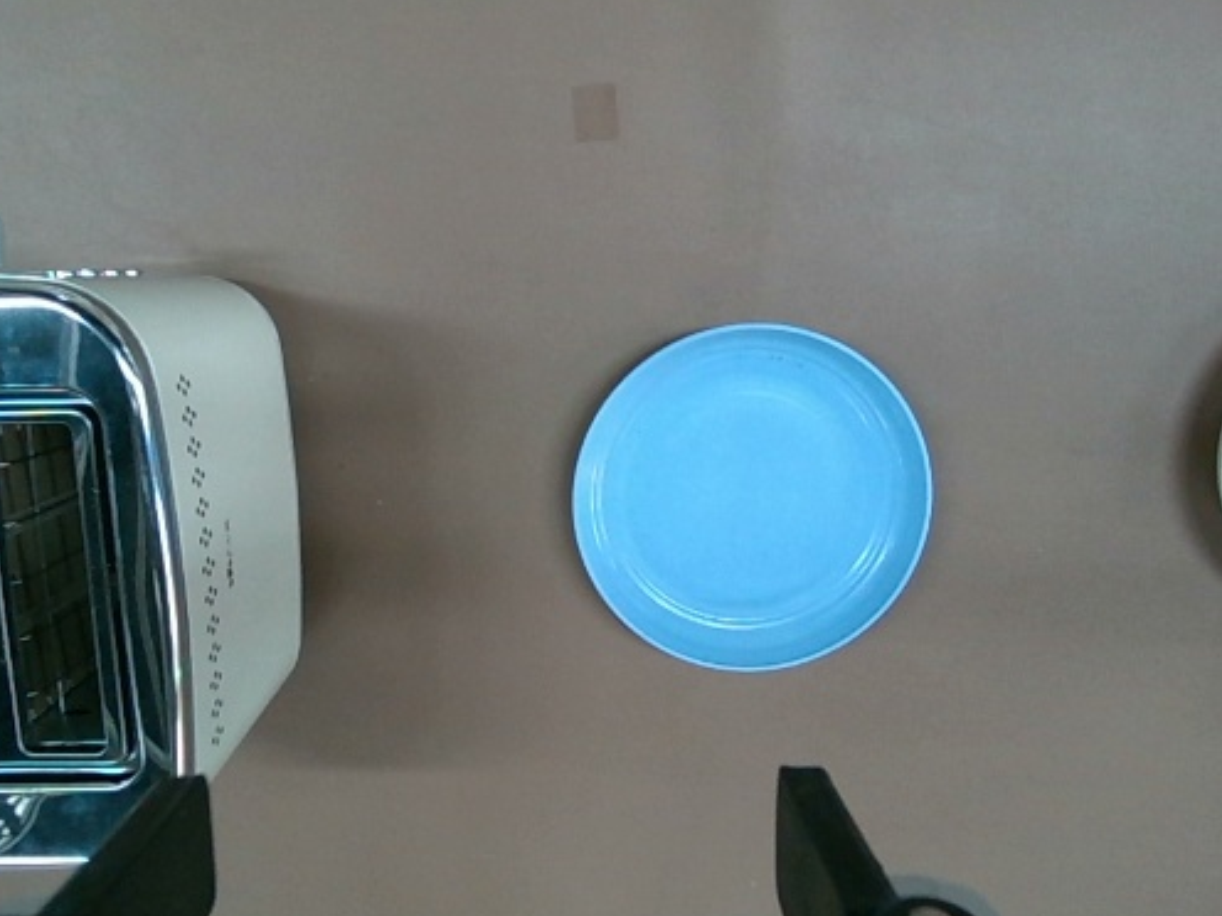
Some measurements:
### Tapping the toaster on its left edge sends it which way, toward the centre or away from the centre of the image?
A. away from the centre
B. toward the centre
B

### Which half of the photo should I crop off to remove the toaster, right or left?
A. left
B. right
A

